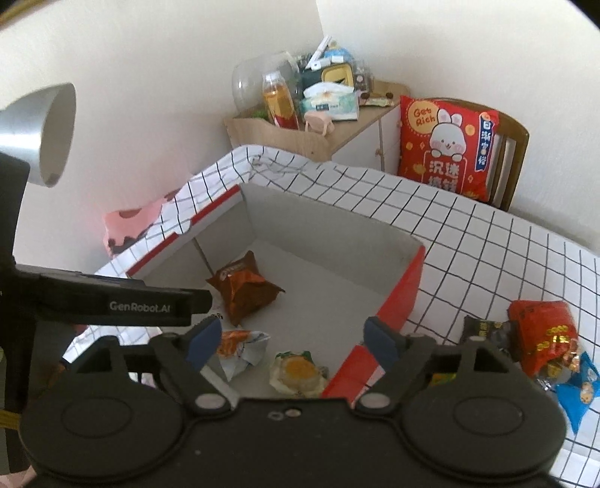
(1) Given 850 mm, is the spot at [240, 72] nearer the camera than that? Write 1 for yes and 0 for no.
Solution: 1
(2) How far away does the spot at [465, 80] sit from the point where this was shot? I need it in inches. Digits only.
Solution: 27.4
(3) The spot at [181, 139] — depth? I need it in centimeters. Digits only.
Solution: 65.1
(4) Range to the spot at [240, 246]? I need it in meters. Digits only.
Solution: 0.437
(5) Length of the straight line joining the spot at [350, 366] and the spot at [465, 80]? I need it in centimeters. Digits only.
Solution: 101.9
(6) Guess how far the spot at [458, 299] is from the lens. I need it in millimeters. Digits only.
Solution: 308
